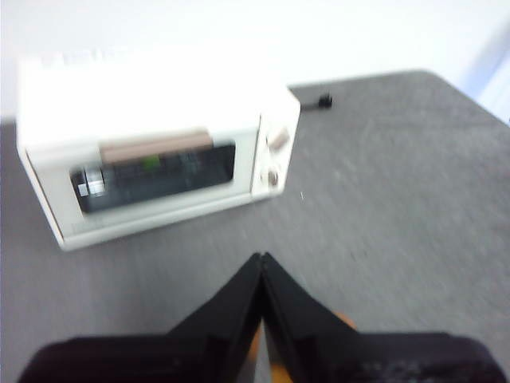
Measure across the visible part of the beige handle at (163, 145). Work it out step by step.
Physical span ≈ 13.3 cm
Endpoints: (100, 155), (211, 139)
Span in pixels = √((211 − 100)² + (155 − 139)²) = 112 px
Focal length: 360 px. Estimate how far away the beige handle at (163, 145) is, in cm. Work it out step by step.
Depth = focal length × physical span / span in pixels = 360 × 13.3 / 112 = 42.8 cm
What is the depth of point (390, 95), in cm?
100.1
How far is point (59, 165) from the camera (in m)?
0.432
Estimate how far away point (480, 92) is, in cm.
136.6
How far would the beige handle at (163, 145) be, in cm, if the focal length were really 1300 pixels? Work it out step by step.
Depth = focal length × physical span / span in pixels = 1300 × 13.3 / 112 = 154.4 cm
